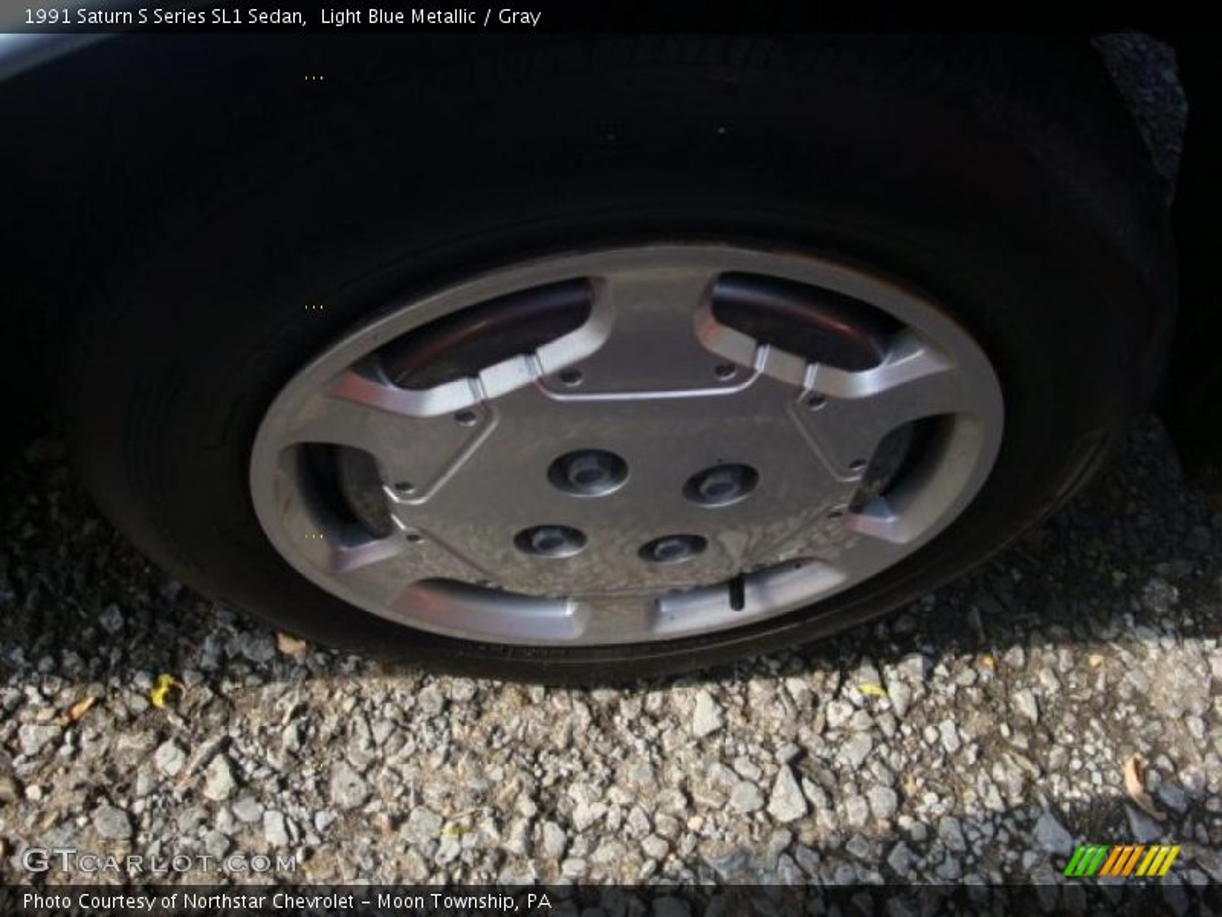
How far is the black tire seen at column 614, row 168 located from the car wheel seen at column 637, row 353? Reply in plain English.
Straight line: 115mm.
How far is point column 539, row 503 located from the silver alloy wheel seen at column 630, row 453? Reply in plain English.
Straight line: 65mm.
How far is point column 336, row 763 located from point column 1033, row 778? Reply in plain English.
Straight line: 464mm.
What's nearer the camera in this picture, the car wheel seen at column 637, row 353 or point column 986, row 520? Reply in plain English.
The car wheel seen at column 637, row 353 is closer to the camera.
Compared with the black tire, is point column 539, row 503 closer to the camera?
nope
Of the silver alloy wheel seen at column 630, row 453 and point column 1033, row 778, which has the smaller depth? Reply in plain English.
the silver alloy wheel seen at column 630, row 453
